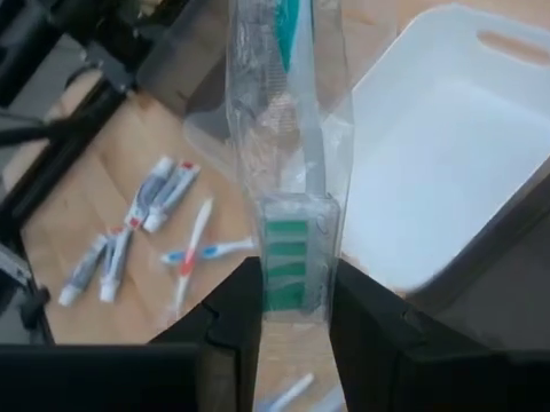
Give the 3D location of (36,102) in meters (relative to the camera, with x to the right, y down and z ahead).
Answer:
(-0.472, -0.205, 0.713)

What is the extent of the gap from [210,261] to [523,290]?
0.911 feet

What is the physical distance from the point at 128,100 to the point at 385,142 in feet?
1.33

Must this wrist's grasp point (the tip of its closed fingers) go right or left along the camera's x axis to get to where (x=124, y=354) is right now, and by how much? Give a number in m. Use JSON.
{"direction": "left", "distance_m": 0.021}

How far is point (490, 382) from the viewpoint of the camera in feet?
0.13

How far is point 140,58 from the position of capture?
0.55 meters

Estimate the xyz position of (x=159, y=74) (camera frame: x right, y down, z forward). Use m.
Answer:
(-0.167, -0.190, 0.529)

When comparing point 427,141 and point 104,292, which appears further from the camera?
point 104,292

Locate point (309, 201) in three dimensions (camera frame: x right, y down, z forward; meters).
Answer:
(0.009, -0.001, 0.091)

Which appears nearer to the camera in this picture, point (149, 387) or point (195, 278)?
point (149, 387)

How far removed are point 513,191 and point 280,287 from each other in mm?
229

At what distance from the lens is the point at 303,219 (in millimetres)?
91

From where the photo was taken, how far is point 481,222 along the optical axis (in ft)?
0.92

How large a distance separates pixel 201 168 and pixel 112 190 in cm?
15.3

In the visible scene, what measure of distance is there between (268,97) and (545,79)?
26.8cm

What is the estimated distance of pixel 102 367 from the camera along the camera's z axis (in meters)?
0.03

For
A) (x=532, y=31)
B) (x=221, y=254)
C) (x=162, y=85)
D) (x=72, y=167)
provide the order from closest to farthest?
(x=532, y=31) → (x=221, y=254) → (x=162, y=85) → (x=72, y=167)

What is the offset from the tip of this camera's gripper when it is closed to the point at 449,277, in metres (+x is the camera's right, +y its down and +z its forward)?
(0.118, 0.033, 0.160)

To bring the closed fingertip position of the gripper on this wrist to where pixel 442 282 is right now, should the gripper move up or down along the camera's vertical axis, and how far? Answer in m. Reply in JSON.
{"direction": "down", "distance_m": 0.037}

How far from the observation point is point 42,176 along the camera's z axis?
57.5 centimetres

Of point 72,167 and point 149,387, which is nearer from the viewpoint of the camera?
point 149,387

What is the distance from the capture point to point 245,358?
0.07 meters

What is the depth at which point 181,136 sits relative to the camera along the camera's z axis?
480mm

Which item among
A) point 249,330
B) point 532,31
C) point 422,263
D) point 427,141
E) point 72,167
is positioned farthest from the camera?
point 72,167

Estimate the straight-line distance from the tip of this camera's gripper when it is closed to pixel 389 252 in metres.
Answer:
0.22

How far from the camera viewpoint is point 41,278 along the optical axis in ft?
1.71

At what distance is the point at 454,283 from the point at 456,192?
2.94 inches
